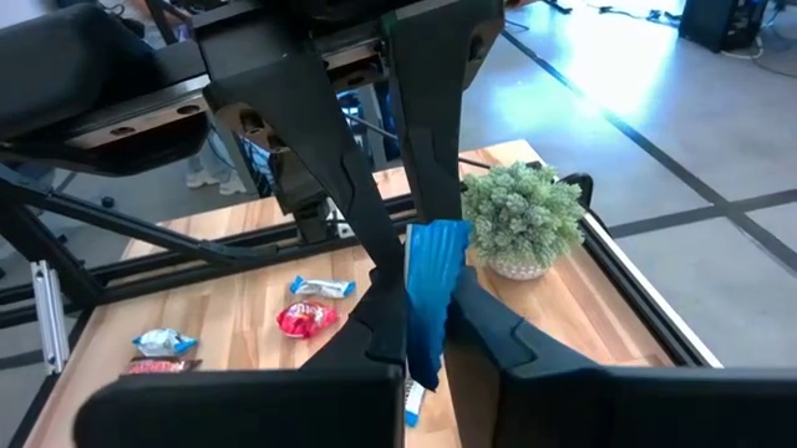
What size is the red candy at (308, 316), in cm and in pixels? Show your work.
True span ~ 6.4 cm
Edge pixels: (281, 330), (328, 307)
Span in the image = sqrt((328 - 281)**2 + (330 - 307)**2) = 52 px
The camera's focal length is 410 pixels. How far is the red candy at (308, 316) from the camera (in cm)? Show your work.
Depth = focal length * true span / span in the image = 410 * 6.4 / 52 = 50.5 cm
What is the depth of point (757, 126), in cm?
205.8
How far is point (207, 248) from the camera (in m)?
0.591
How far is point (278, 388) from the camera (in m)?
0.034
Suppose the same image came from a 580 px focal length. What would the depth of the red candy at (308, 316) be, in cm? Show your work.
Depth = focal length * true span / span in the image = 580 * 6.4 / 52 = 71.4 cm
